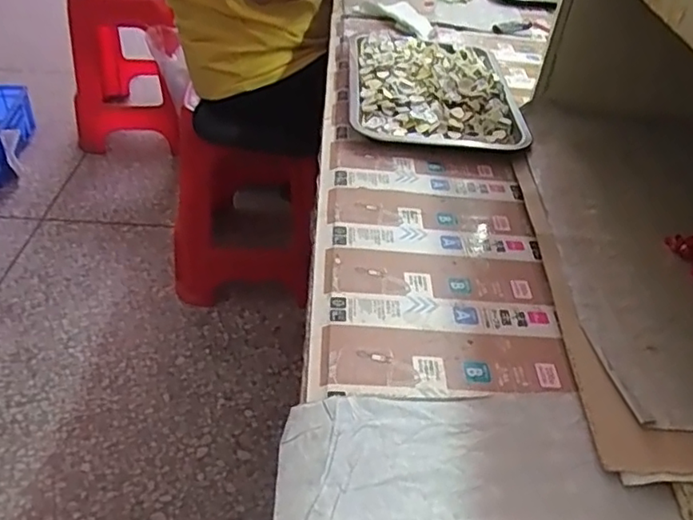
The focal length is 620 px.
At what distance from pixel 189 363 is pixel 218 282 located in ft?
0.683

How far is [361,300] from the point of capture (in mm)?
508

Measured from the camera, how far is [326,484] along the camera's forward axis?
0.383 meters

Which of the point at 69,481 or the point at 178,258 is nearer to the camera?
the point at 69,481

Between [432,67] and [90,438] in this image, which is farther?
[90,438]

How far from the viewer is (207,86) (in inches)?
47.81

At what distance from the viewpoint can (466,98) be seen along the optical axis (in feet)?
2.426

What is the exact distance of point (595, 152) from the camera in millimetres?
682

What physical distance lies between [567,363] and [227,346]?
102.4cm

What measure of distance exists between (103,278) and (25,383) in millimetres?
347

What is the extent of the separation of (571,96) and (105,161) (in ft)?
5.462

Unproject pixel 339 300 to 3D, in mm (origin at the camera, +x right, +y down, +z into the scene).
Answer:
(-6, 33, 505)

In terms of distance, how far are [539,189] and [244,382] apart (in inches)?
33.81

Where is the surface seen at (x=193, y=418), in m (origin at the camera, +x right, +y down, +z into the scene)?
(-0.305, 0.316, 1.242)

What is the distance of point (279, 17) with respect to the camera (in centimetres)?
109.1

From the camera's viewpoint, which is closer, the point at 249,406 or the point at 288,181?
the point at 249,406

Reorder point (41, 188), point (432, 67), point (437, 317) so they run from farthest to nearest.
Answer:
1. point (41, 188)
2. point (432, 67)
3. point (437, 317)

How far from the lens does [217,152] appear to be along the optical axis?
1.323m

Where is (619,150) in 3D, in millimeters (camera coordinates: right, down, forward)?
(314, -127, 702)

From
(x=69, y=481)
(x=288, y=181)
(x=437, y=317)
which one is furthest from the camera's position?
(x=288, y=181)

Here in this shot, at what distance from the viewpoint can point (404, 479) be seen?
38.8 cm

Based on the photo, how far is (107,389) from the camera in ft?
4.244

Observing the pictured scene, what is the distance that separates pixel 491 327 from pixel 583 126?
34.9cm
